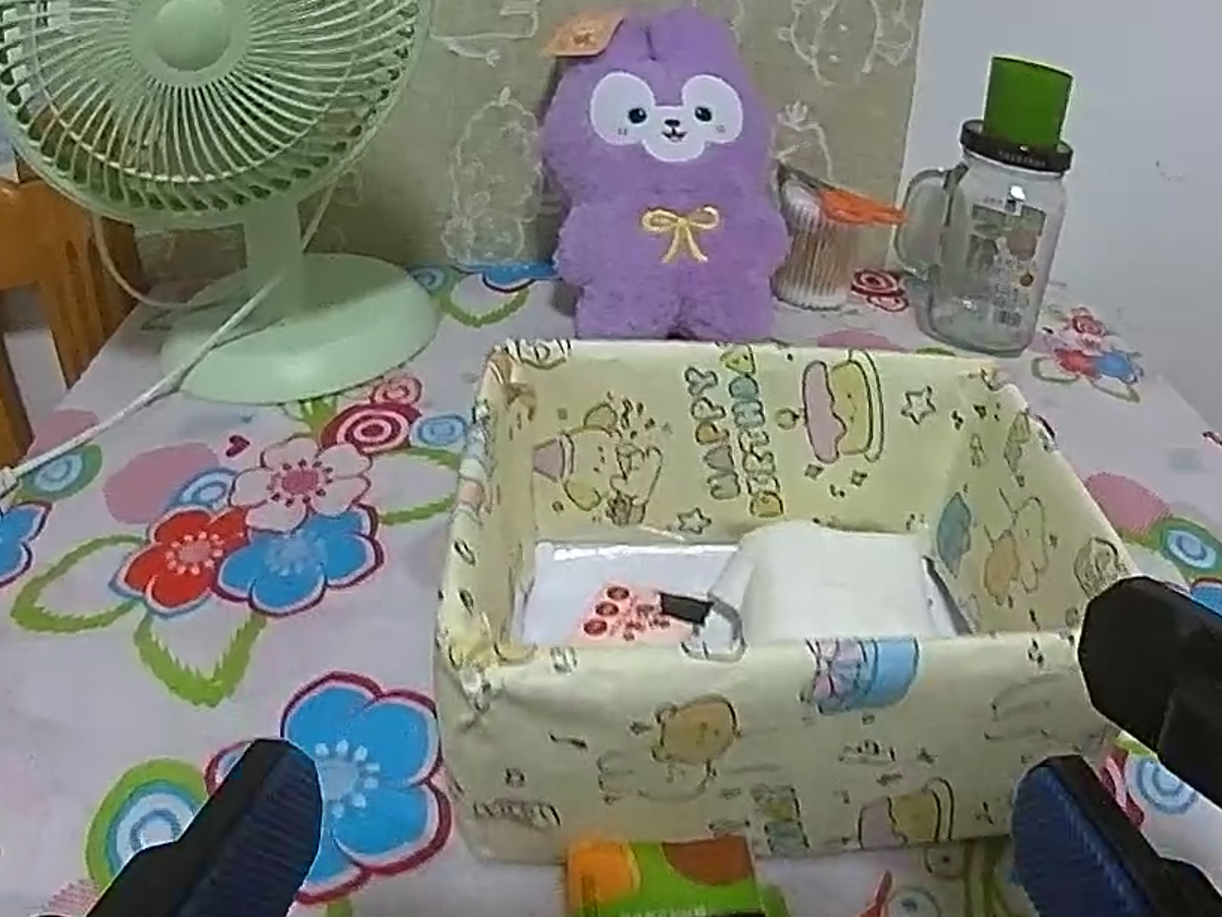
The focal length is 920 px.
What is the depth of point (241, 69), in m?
0.332
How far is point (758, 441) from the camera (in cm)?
34.7
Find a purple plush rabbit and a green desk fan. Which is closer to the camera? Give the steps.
Purple plush rabbit: at (653, 135), depth ≈ 49.9 cm
Green desk fan: at (204, 12), depth ≈ 30.7 cm
Compare the depths: 30.7 < 49.9
Closer: green desk fan
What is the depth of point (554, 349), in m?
0.322
